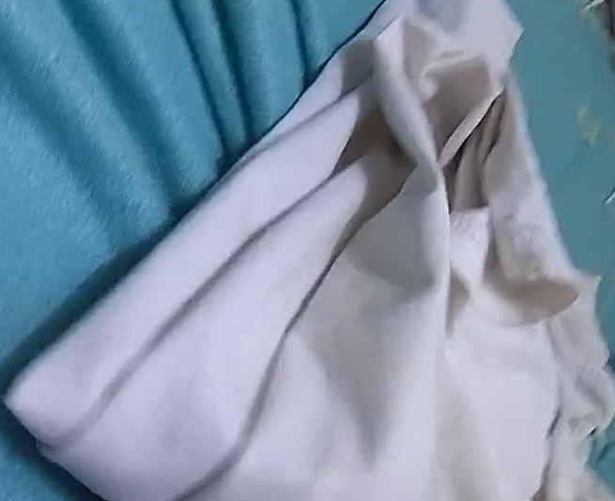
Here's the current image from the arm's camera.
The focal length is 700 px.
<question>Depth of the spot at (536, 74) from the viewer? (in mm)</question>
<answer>About 511 mm</answer>
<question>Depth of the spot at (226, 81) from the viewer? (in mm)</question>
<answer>About 204 mm</answer>
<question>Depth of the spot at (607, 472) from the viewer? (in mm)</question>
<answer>About 633 mm</answer>
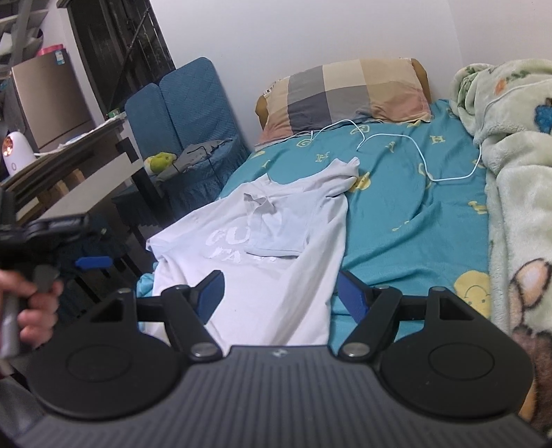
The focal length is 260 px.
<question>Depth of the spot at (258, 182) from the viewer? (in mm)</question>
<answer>About 696 mm</answer>
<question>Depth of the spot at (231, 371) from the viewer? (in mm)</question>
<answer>About 50 mm</answer>
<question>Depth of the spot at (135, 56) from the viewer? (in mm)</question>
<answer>About 1342 mm</answer>
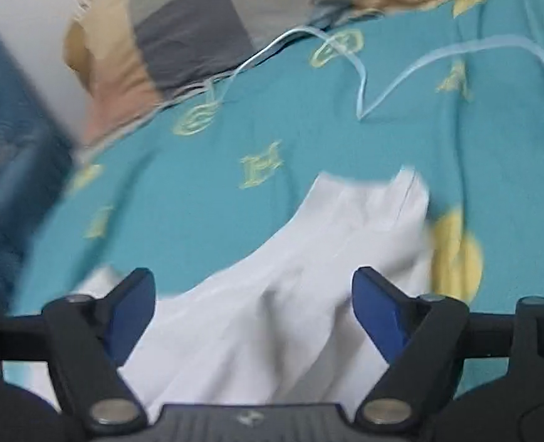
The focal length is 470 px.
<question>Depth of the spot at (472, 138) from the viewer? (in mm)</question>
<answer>About 334 mm</answer>
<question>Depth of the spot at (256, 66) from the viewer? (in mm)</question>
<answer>About 626 mm</answer>
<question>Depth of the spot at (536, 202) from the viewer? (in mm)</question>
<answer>About 264 mm</answer>
